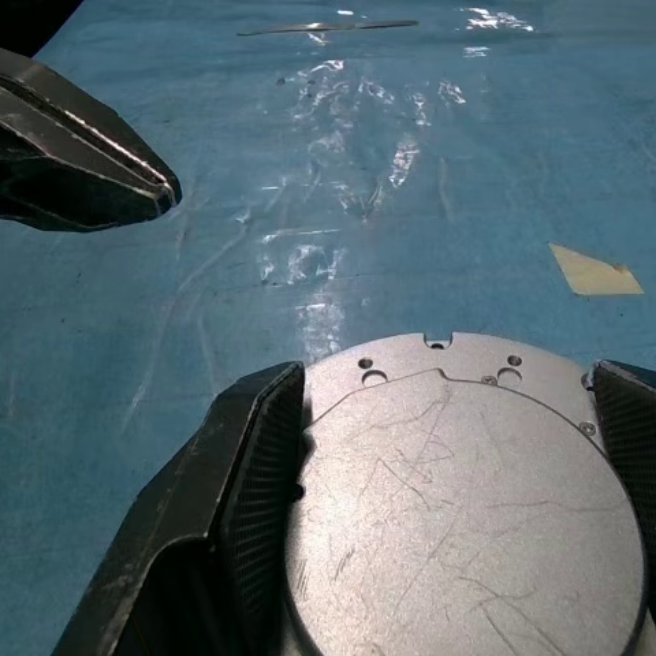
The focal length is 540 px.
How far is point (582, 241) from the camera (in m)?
0.20
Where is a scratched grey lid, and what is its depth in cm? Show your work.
Pixel: (465, 522)
Edges: (305, 495), (625, 495)
Size in the image = 625 - 305 = 320 px
Actual size ≈ 5.0 cm
Depth = focal length × actual size / size in the image = 540 × 5.0 / 320 = 8.4 cm
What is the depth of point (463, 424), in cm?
9.4
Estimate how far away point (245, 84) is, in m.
0.31
